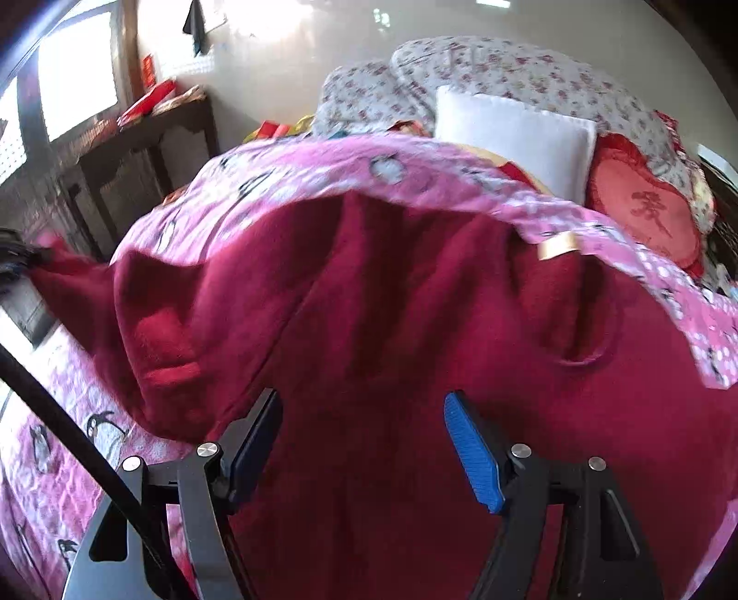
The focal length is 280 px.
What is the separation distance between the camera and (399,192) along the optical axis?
0.240m

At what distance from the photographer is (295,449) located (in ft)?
0.391

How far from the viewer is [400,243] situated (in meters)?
0.164

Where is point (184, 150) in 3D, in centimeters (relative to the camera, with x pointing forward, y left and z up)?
(140.3, 123.5, 114.1)

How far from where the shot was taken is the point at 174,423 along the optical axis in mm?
131

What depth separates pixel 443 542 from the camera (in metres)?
0.095

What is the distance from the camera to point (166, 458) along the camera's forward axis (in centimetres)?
13.5

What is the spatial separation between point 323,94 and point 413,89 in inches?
11.07

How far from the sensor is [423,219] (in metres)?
0.174

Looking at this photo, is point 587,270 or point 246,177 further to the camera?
point 246,177

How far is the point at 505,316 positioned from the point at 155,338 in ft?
0.694

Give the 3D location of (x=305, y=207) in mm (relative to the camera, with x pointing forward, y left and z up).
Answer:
(160, 35, 66)

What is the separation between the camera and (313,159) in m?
0.254

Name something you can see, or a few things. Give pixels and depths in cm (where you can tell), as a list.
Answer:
- dark cable (60,416)
- dark red sweater (415,323): 14.6 cm
- white pillow (512,134): 45.6 cm
- pink penguin-print bedspread (295,180): 22.9 cm

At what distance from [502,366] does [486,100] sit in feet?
2.246

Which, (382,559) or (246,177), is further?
(246,177)

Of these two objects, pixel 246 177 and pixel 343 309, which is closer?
pixel 343 309

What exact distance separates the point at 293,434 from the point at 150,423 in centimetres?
10.0
